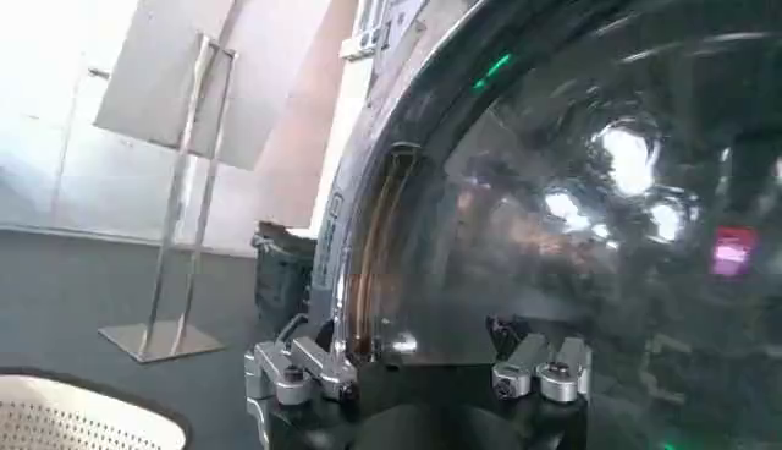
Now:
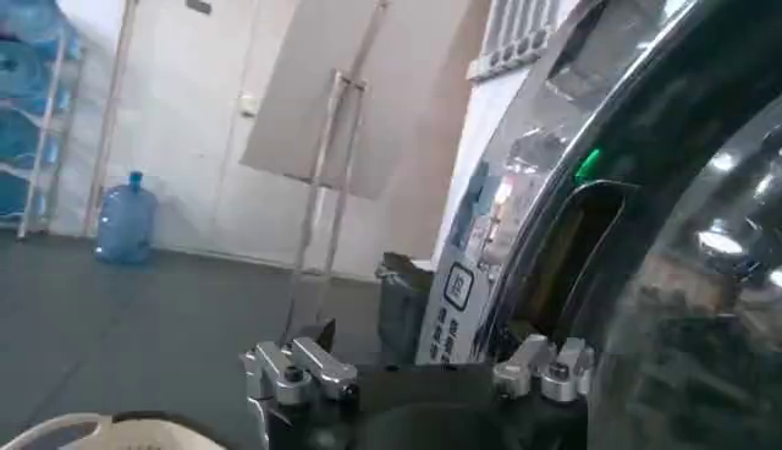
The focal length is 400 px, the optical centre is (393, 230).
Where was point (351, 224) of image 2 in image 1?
[225, 197]
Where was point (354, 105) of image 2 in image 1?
[224, 72]
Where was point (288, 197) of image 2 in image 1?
[151, 166]
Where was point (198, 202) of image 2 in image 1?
[33, 170]
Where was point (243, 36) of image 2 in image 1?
out of view
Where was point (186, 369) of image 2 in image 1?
[32, 347]
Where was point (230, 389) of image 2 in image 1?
[91, 361]
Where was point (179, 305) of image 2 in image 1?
[15, 285]
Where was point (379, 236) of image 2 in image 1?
[256, 208]
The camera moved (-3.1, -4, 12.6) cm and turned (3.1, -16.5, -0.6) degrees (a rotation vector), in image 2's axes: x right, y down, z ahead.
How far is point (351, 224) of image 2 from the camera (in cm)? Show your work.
Same point in image 1: (225, 197)
Lens distortion: small
Without the rotation = (225, 197) rotated by (-3.1, 16.5, 0.6) degrees = (349, 219)
Shift in y = 219 - 224 = -5 px, too small to triangulate
Depth ~ 317.0 cm
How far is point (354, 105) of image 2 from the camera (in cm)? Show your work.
Same point in image 1: (224, 72)
Lens distortion: small
Without the rotation = (224, 72) rotated by (-3.1, 16.5, 0.6) degrees = (351, 106)
Shift in x = 351 - 354 = -3 px, too small to triangulate
Depth ~ 150.0 cm
